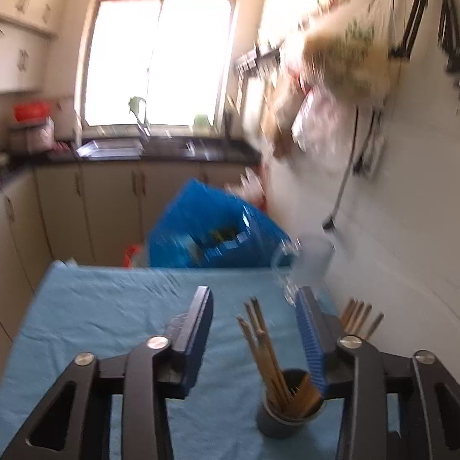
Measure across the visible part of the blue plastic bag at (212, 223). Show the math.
Actual span ≈ 39.4 cm
Endpoints: (157, 223), (274, 223)
Span in the image = 274 - 157 = 117 px
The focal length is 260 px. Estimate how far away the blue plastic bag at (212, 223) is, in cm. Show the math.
Depth = focal length · actual span / span in the image = 260 · 39.4 / 117 = 87.6 cm
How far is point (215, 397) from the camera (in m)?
0.336
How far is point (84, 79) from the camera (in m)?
1.417
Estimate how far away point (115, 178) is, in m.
1.299
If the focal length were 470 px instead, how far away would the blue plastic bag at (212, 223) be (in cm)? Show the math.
Depth = focal length · actual span / span in the image = 470 · 39.4 / 117 = 158.3 cm
